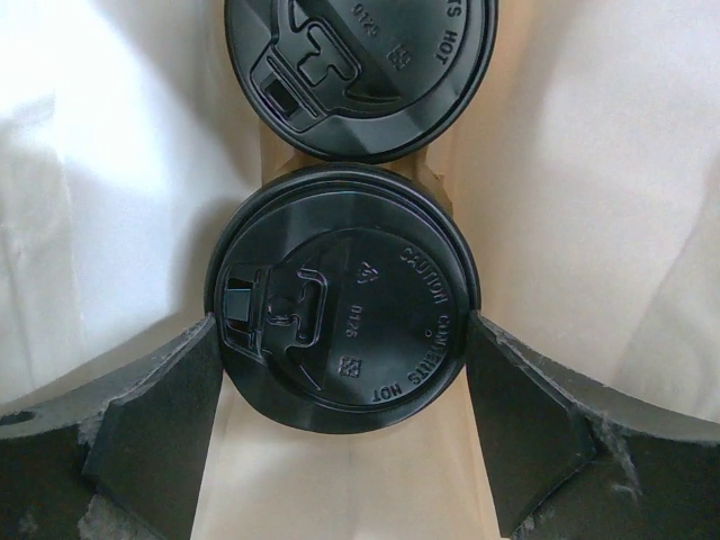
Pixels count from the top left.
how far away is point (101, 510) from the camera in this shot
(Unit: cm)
7.3 centimeters
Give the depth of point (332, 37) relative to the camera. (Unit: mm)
121 millimeters
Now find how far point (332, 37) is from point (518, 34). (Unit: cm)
6.6 centimeters
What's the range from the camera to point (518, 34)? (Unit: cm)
15.2 centimeters
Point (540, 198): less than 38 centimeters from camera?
yes
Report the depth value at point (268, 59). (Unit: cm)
12.5 centimeters
